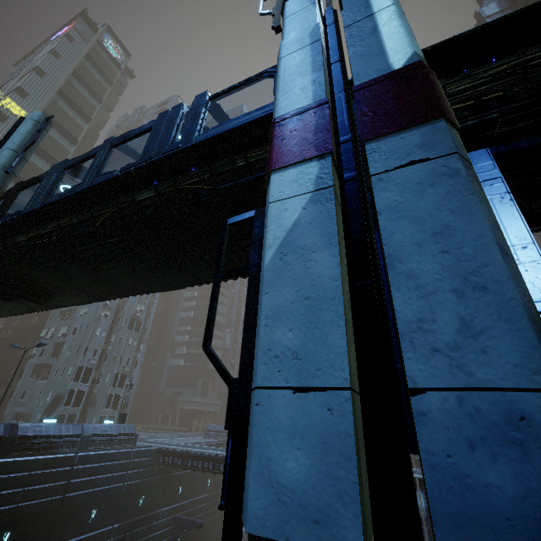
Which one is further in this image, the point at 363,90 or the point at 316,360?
the point at 363,90

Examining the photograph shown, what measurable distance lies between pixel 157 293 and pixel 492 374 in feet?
192

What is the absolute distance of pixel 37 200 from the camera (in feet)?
33.0

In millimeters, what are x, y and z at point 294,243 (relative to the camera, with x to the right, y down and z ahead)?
(246, -280, 2762)

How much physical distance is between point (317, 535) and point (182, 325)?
238ft

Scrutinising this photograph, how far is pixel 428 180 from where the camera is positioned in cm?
247

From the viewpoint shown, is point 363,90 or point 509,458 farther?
point 363,90

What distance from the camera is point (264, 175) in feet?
19.9

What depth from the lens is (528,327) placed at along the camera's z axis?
1.70m

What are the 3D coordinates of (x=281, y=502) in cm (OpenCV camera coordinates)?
(7, 154, 180)

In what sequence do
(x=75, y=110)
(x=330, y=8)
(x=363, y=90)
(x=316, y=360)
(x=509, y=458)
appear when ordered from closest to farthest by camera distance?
1. (x=509, y=458)
2. (x=316, y=360)
3. (x=363, y=90)
4. (x=330, y=8)
5. (x=75, y=110)

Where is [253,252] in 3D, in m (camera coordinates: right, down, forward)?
(-0.21, -0.22, 3.35)

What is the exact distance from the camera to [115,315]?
1794 inches

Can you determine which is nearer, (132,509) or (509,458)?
(509,458)

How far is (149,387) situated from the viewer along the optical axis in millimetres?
60469

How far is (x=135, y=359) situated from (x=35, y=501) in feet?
92.2

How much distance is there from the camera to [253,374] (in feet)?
8.20

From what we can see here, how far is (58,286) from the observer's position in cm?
1225

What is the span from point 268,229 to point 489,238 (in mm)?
1937

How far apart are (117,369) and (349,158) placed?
5012 cm

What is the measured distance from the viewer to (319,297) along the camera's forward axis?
93.3 inches

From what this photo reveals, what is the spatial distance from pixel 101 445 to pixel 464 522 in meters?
33.6

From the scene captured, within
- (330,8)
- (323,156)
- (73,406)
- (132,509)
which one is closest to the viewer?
(323,156)
